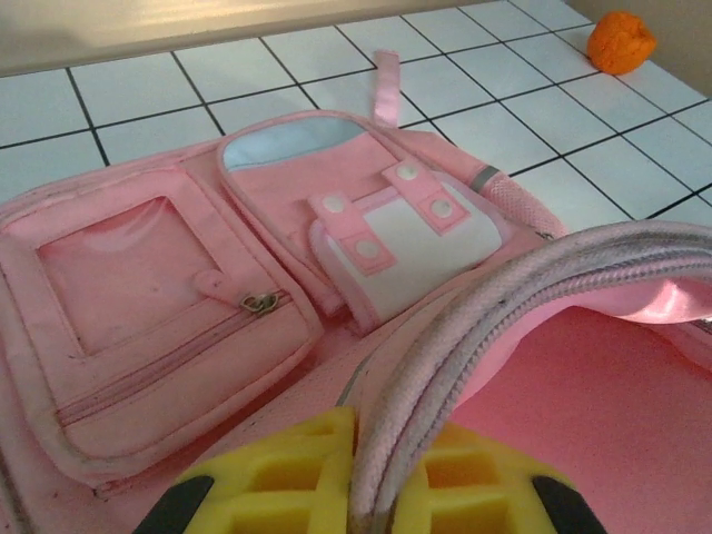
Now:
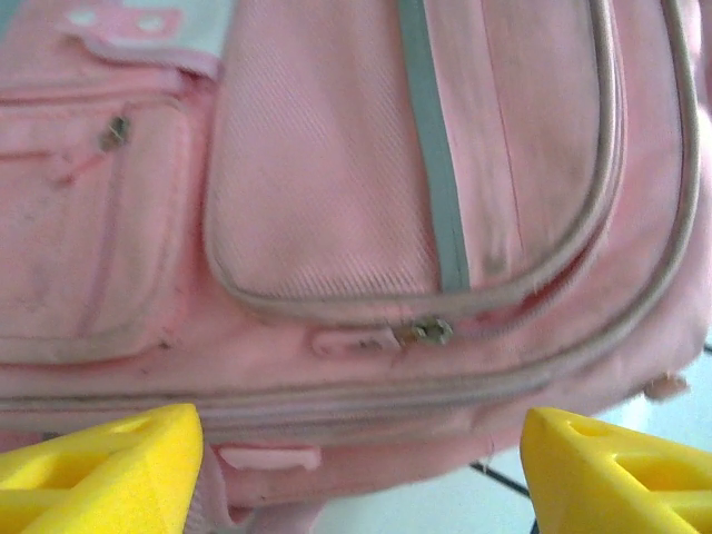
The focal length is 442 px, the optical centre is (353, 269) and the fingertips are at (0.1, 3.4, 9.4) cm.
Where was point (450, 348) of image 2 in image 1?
out of view
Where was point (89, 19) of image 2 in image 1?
[335, 210]
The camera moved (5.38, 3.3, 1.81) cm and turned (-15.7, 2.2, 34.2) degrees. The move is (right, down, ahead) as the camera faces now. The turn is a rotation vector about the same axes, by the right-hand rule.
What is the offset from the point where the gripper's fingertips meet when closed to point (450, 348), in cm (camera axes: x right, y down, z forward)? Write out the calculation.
In image 1: out of view, so can't triangulate
Depth ≈ 14.8 cm
Right of the camera = (x - centre x) * depth / focal length = (450 - 353) * 14.8 / 442 = 3.2 cm
Down from the camera = (y - centre y) * depth / focal length = (348 - 269) * 14.8 / 442 = 2.6 cm
Offset = (right, down, depth) - fingertips = (3.2, 2.6, 14.8) - (0.1, 3.4, 9.4) = (3.1, -0.8, 5.4) cm
Between the fingers? no
